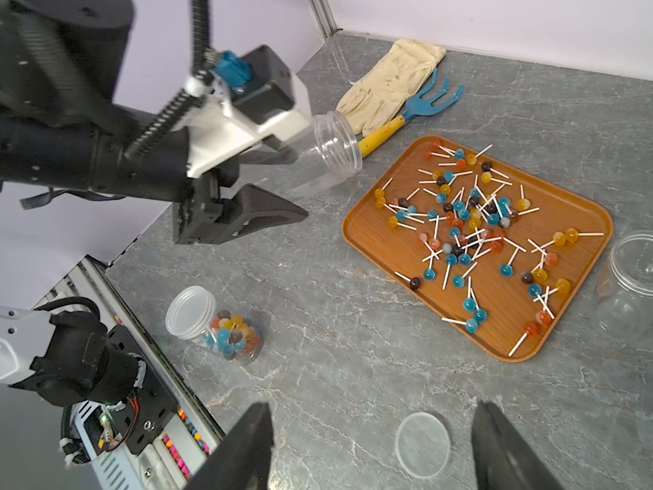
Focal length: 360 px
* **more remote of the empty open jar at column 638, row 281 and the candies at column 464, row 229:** candies
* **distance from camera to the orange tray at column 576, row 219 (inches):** 18
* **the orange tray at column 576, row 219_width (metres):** 0.31
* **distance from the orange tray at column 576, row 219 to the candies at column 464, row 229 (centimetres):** 14
